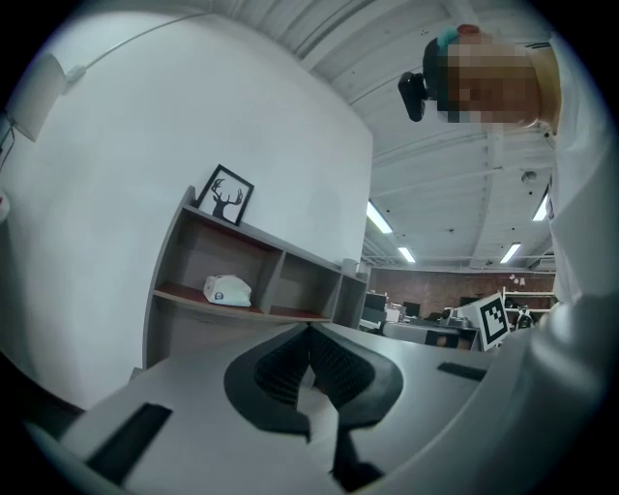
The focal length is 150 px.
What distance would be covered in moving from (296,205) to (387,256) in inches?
152.66

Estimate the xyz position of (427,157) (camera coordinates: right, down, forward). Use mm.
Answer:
(1394, -1086, 1265)

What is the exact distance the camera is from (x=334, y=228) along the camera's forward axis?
0.808 meters

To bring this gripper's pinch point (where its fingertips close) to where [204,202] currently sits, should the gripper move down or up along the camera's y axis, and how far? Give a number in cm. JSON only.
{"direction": "up", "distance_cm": 19.9}

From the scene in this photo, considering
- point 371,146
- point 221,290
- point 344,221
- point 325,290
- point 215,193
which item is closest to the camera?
point 221,290

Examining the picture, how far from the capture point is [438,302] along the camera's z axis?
306.4 centimetres

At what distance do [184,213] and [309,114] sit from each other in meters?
0.919

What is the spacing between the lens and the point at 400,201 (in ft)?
6.904

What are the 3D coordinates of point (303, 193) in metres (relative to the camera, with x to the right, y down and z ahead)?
(-0.025, -0.267, 0.676)

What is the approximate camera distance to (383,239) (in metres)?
3.293

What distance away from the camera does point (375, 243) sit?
3613 millimetres

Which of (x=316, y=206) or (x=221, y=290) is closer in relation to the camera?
(x=221, y=290)

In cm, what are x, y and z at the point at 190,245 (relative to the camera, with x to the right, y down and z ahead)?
(-37.3, -1.3, 38.8)

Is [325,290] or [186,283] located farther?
[325,290]

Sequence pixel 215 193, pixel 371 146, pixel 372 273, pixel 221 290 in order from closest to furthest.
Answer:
1. pixel 221 290
2. pixel 215 193
3. pixel 371 146
4. pixel 372 273

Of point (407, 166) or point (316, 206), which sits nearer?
point (316, 206)

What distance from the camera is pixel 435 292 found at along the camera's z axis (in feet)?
10.527

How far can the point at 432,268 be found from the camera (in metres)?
3.445

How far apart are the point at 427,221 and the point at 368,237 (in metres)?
1.421

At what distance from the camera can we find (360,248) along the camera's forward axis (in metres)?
0.977

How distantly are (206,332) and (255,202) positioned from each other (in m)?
0.503

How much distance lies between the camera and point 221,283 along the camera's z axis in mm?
360

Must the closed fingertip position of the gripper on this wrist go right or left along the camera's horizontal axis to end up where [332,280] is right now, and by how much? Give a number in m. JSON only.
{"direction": "right", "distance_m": 0.101}

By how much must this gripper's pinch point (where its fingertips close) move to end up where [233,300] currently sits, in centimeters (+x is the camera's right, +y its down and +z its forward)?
(-22.0, 9.1, 26.6)

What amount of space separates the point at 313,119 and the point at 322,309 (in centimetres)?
110.5

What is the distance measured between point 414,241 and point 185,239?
3.890 m

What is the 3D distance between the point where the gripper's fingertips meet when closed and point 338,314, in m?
0.805
